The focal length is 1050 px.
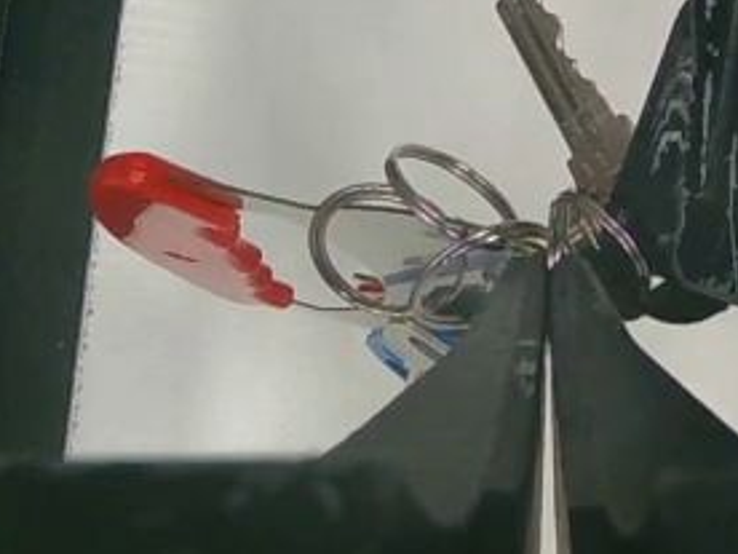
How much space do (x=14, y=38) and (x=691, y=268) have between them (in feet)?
1.009

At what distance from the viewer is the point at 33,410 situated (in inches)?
14.86

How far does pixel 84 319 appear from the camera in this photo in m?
0.383

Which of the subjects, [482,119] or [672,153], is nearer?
[672,153]

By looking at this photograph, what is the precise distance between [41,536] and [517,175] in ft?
1.334

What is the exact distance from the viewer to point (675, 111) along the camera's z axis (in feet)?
0.424

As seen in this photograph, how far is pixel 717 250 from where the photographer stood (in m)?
0.127

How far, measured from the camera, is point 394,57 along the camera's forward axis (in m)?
0.419

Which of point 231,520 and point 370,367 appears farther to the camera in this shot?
point 370,367

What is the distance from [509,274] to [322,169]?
278mm

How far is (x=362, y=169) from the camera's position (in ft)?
1.357

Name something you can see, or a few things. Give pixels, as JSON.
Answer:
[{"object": "keyring", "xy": [447, 186]}, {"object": "red-headed key", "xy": [188, 228]}, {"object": "bare silver key", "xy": [560, 84]}]

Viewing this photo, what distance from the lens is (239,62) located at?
1.319ft

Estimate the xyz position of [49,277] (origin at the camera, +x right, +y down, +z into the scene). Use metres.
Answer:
(-0.107, -0.001, 0.381)

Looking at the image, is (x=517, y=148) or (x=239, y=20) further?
(x=517, y=148)

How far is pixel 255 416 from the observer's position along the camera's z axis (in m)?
0.398

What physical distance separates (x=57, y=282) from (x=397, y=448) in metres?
0.315

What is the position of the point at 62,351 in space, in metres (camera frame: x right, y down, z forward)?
(-0.102, 0.024, 0.382)
